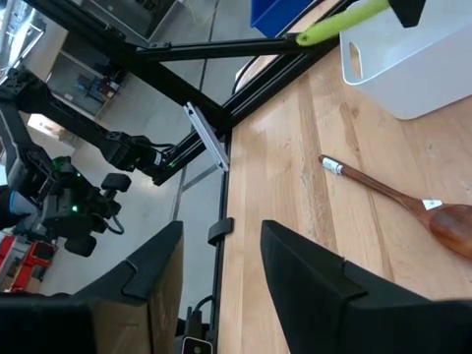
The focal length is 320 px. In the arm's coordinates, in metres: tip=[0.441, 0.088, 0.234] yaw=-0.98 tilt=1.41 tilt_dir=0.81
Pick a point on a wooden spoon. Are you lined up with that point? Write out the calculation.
Wooden spoon: at (465, 226)
Spot straight below the gripper: right of the picture
Offset right in the picture ≈ 0.045 m, ignoring height (the point only appears left of the landing spot because of the viewpoint)
Offset up in the picture ≈ 0.095 m
Picture right, in the arm's axes = (cos(yaw), sin(yaw)) = (cos(-0.98), sin(-0.98)) = (0.557, -0.830)
Picture up, in the arm's axes = (-sin(yaw), cos(yaw)) = (0.830, 0.557)
Move = offset right · picture right + offset up · picture up = 0.045 · (0.557, -0.830) + 0.095 · (0.830, 0.557) = (0.104, 0.016) m
Goal = tip + move = (0.441, 0.088) + (0.104, 0.016) = (0.545, 0.104) m
Length of the move = √(0.104² + 0.016²) = 0.105 m
Lined up (within 0.02 m)? 0.105 ≥ 0.02, so no
